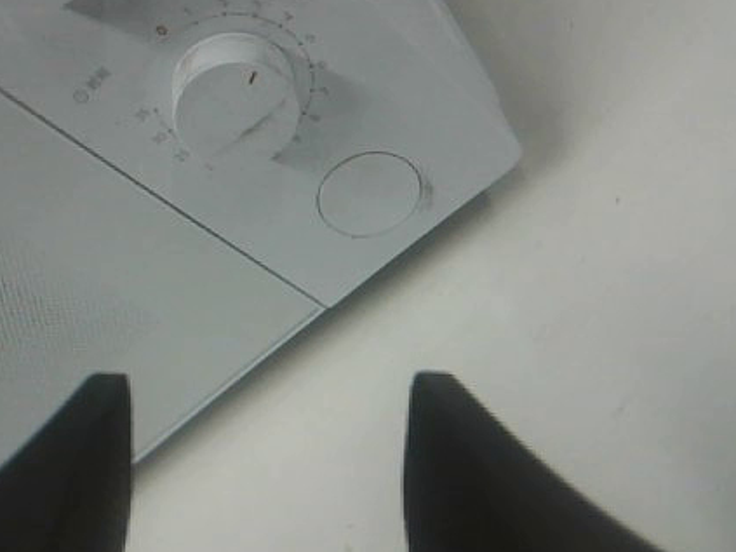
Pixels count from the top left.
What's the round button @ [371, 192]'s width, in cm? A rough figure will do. 4
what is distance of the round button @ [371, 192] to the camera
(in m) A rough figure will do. 0.29
